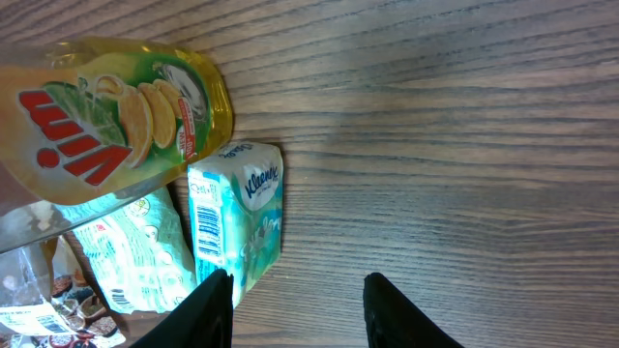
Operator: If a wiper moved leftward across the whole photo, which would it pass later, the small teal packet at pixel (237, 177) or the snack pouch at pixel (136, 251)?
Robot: the snack pouch
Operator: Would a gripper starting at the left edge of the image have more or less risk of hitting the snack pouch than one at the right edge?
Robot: more
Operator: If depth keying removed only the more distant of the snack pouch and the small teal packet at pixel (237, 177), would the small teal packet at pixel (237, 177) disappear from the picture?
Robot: no
